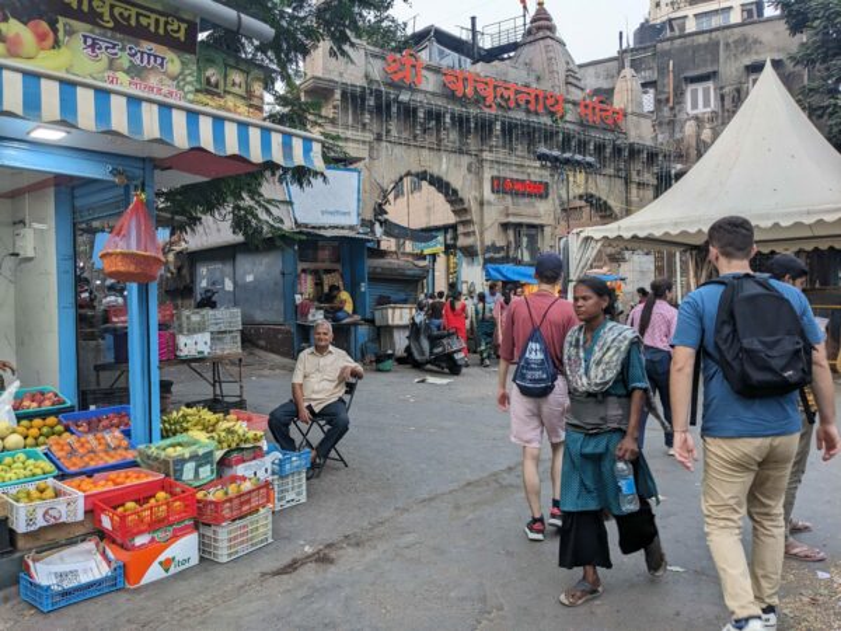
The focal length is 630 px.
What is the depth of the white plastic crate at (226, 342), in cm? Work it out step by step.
Endpoints: (210, 342), (241, 342)
Actual size ≈ 37.2 cm
Apparent size = 241 − 210 = 31 px
Distance = focal length × actual size / apparent size = 630 × 37.2 / 31 = 756.0 cm
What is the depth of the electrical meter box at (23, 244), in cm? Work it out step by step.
Endpoints: (24, 226), (24, 259)
Actual size ≈ 31.3 cm
Apparent size = 259 − 226 = 33 px
Distance = focal length × actual size / apparent size = 630 × 31.3 / 33 = 597.5 cm
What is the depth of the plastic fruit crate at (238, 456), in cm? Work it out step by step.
Endpoints: (217, 462), (263, 447)
Actual size ≈ 36.6 cm
Apparent size = √((263 − 217)² + (462 − 447)²) = 48 px
Distance = focal length × actual size / apparent size = 630 × 36.6 / 48 = 480.4 cm
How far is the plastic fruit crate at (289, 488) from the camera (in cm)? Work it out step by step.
Endpoints: (289, 473), (289, 508)
Actual size ≈ 26.8 cm
Apparent size = 508 − 473 = 35 px
Distance = focal length × actual size / apparent size = 630 × 26.8 / 35 = 482.4 cm
